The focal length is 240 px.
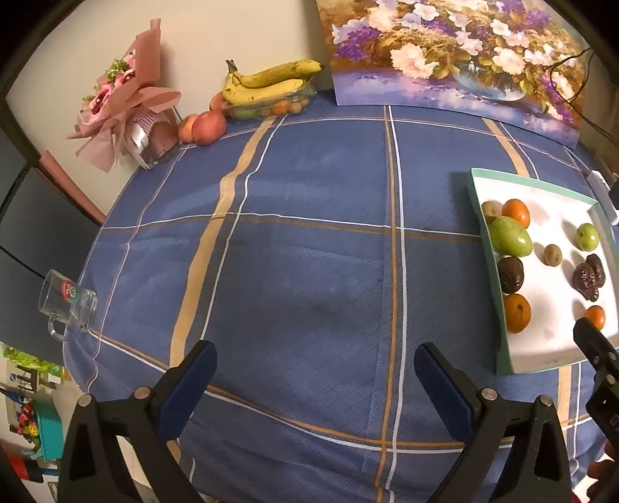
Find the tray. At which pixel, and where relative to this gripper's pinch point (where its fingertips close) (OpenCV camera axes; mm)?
[503,176], offset (239, -154, 78)

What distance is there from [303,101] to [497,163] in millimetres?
362

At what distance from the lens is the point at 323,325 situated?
0.209 m

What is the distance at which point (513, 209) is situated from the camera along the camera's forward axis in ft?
0.598

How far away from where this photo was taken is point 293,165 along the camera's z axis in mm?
309

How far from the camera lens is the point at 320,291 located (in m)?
0.224

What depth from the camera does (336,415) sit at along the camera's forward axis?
0.170m

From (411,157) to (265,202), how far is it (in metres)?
0.203

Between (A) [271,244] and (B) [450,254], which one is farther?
(A) [271,244]

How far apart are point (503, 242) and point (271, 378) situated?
0.842 ft

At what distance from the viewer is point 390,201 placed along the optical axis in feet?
0.826

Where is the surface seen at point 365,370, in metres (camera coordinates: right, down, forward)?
(0.044, 0.083, 0.184)

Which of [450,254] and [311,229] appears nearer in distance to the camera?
[450,254]

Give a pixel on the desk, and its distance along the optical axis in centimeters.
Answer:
(310, 252), 24.4 centimeters

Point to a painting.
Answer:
(445, 50)

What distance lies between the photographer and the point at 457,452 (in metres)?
0.129

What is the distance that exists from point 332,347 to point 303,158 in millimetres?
256

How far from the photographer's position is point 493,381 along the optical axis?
15.0 cm

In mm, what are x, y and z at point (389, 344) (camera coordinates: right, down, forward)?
(66, 62, 190)

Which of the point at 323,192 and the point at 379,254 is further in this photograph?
the point at 323,192

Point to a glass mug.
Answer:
[68, 300]
